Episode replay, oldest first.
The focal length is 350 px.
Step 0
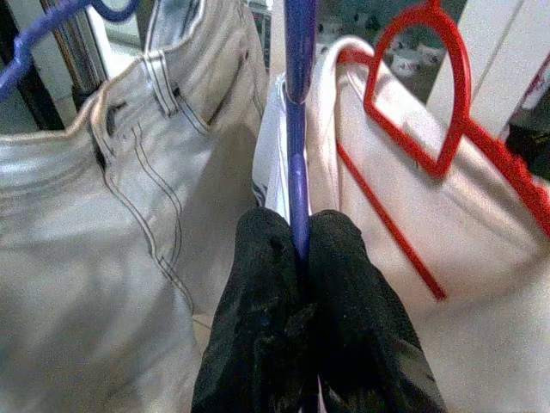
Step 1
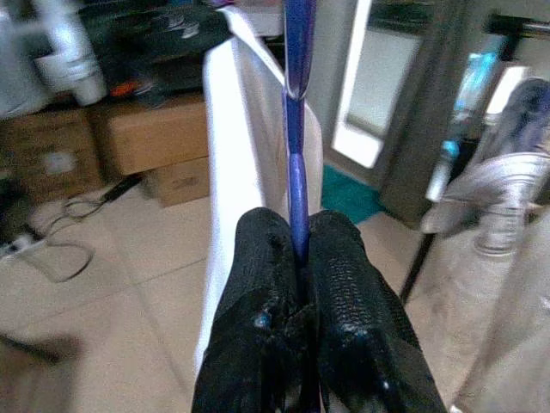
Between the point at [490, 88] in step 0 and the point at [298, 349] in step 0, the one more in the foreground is the point at [298, 349] in step 0.
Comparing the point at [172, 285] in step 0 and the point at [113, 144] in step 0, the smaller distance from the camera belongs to the point at [113, 144] in step 0.
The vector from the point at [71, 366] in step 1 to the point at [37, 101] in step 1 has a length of 90.9 cm.
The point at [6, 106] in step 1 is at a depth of 19.7 cm.
